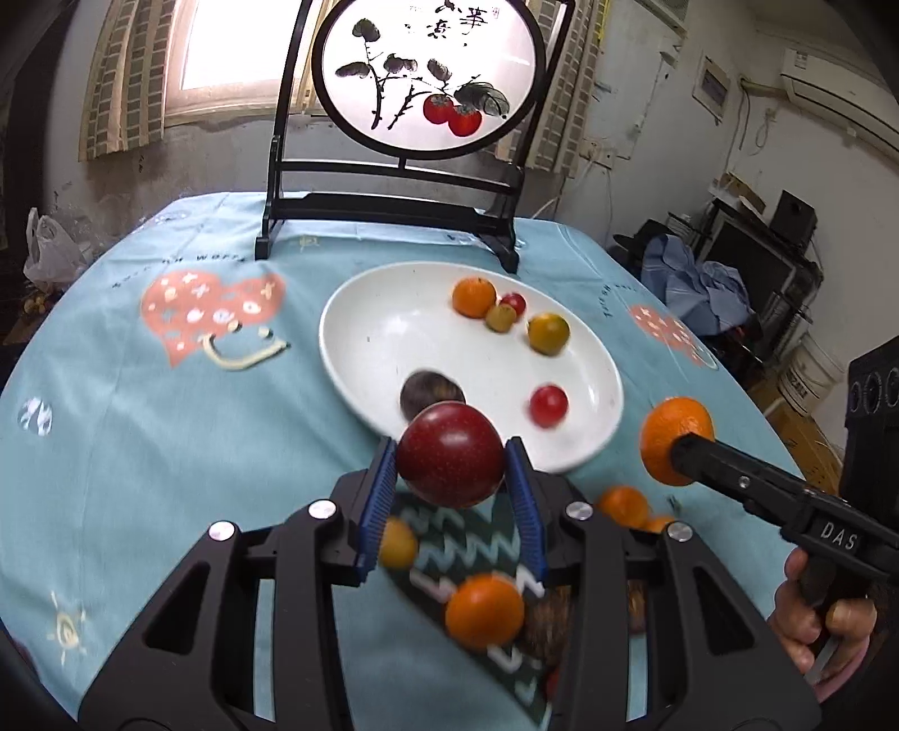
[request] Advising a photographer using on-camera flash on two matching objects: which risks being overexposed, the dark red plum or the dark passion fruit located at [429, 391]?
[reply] the dark red plum
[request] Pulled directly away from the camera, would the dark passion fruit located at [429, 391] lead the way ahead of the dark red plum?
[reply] yes
